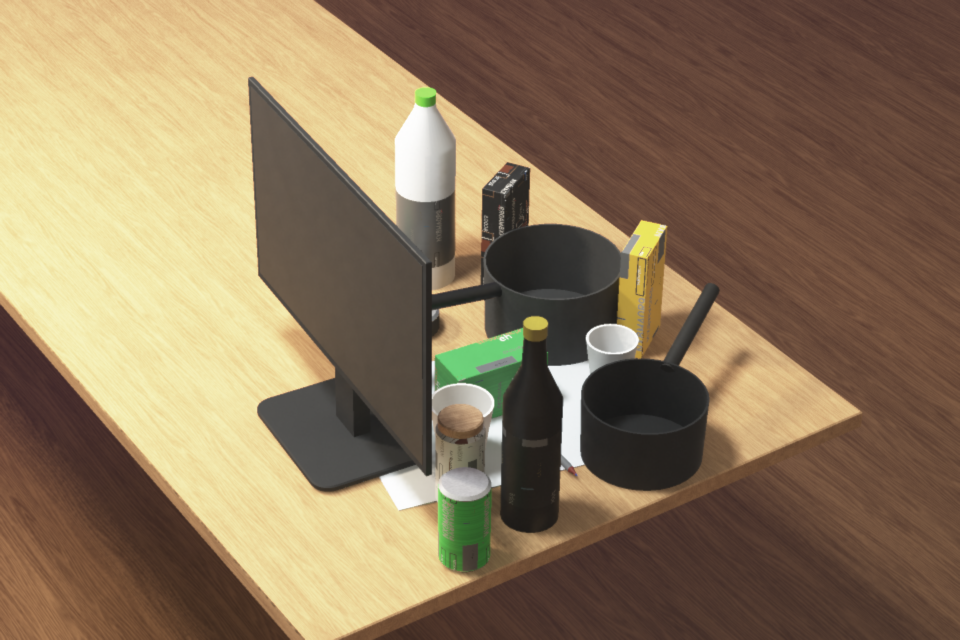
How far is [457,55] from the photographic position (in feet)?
17.277

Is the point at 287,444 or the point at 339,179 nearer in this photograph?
the point at 339,179

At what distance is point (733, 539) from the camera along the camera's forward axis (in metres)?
3.814

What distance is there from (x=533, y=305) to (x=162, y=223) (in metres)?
0.685

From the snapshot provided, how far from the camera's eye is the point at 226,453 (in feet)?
9.757

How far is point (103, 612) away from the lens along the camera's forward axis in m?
3.641

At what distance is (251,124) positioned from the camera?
2989 mm

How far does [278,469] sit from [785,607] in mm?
1096

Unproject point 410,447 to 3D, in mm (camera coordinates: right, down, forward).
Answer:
(-87, 160, 2783)

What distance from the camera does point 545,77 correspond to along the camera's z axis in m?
5.181

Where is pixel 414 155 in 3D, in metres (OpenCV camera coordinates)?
(-0.094, -0.236, 3.174)

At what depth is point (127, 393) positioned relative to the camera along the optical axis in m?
3.082

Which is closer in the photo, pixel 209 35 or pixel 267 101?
pixel 267 101

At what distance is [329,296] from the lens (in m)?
2.897

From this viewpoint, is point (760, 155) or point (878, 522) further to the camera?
point (760, 155)

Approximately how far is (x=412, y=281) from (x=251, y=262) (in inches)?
30.57

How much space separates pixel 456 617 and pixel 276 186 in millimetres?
979

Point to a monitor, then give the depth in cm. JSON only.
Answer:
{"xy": [341, 309], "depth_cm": 287.0}

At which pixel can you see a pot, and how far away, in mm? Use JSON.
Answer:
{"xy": [647, 409], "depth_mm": 3041}
